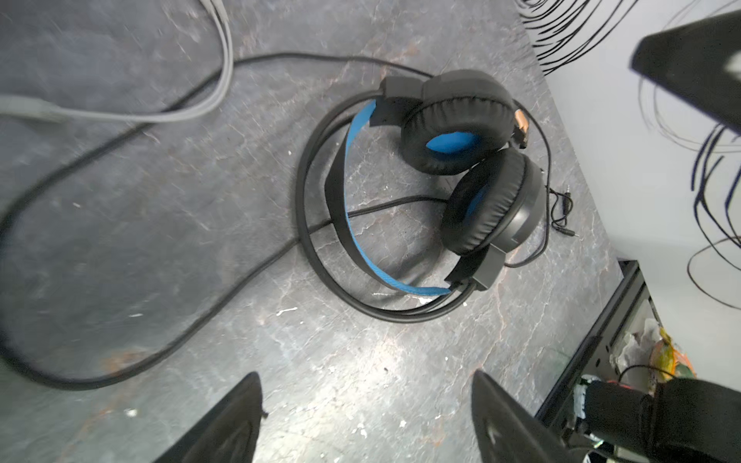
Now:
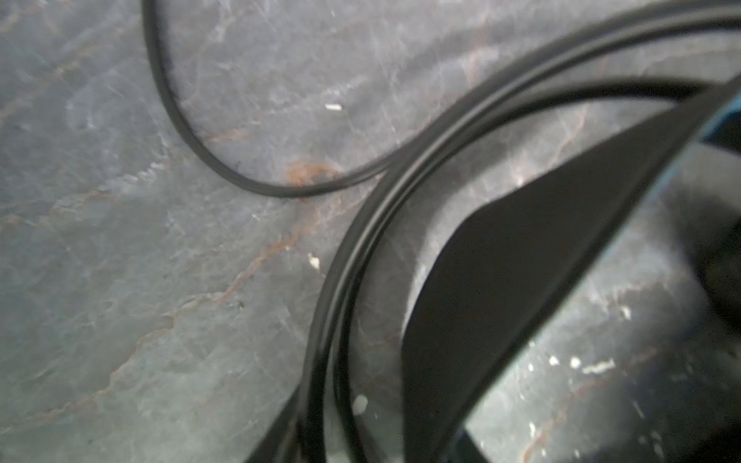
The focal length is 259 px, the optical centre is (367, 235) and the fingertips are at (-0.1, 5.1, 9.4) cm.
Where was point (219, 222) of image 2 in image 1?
[46, 414]
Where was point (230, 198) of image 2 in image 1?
[55, 396]
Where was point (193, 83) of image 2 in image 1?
[17, 329]
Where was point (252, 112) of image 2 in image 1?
[72, 334]
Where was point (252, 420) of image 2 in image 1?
out of view
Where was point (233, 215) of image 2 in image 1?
[59, 405]
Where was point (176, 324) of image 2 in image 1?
out of view
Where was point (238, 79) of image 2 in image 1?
[58, 317]
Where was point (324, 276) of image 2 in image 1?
[140, 419]
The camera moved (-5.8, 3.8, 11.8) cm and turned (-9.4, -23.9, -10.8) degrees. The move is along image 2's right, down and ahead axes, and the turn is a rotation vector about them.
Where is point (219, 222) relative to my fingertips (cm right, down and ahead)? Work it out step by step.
Same point in image 1: (46, 414)
Lens distortion: small, but non-square pixels can throw off triangulation
Depth by eye: about 9.3 cm
Right of the camera = (x - centre x) * depth / focal length = (219 - 367) * 9.3 / 259 = -5.3 cm
Down from the camera = (y - centre y) * depth / focal length = (222 - 235) * 9.3 / 259 = -0.5 cm
From the fingertips = (right, down, depth) - fingertips = (-5.3, -0.5, 9.3) - (-0.1, 5.1, 9.4) = (-5.2, -5.6, -0.1) cm
Between the fingers? no
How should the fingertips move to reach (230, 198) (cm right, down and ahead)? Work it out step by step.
Same point in image 1: (55, 396)
Lens distortion: small, but non-square pixels can throw off triangulation
Depth by eye: about 9.3 cm
Right of the camera = (x - centre x) * depth / focal length = (230 - 367) * 9.3 / 259 = -4.9 cm
Down from the camera = (y - centre y) * depth / focal length = (198 - 235) * 9.3 / 259 = -1.3 cm
From the fingertips = (right, down, depth) - fingertips = (-4.9, -1.3, 9.3) - (-0.1, 5.1, 9.4) = (-4.8, -6.4, -0.1) cm
Between the fingers? no
